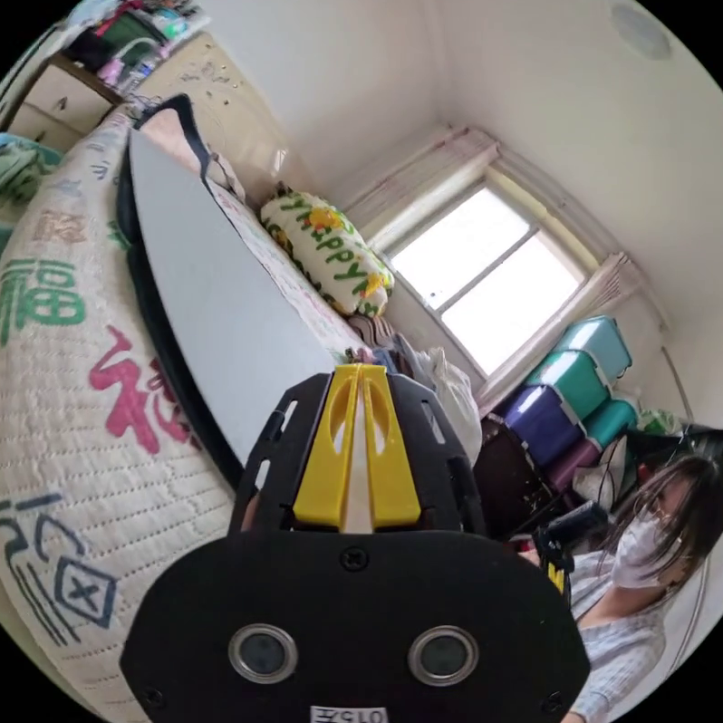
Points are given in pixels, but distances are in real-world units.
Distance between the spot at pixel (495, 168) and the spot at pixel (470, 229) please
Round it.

0.8 m

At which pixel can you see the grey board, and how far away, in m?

(205, 296), 0.3 m

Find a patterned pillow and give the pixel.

(332, 252)

